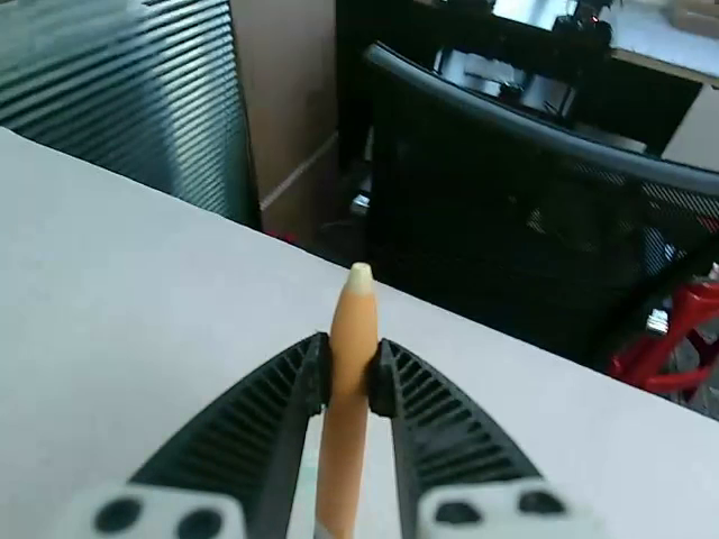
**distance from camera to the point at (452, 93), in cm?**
53.2

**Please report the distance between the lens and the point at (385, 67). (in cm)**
54.1

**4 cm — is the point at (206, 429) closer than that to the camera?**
No.

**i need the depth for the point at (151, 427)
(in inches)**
15.8

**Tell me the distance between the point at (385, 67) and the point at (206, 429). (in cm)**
51.2

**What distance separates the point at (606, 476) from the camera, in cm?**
43.3

